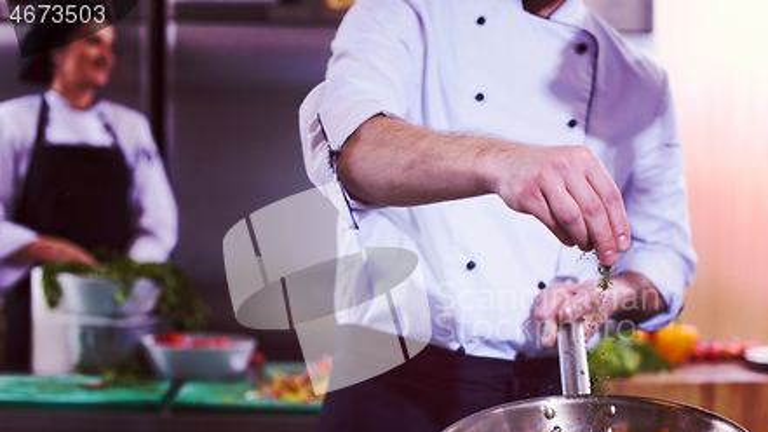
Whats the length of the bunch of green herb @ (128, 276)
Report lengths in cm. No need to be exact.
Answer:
30
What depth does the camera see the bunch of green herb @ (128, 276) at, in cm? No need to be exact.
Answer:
178
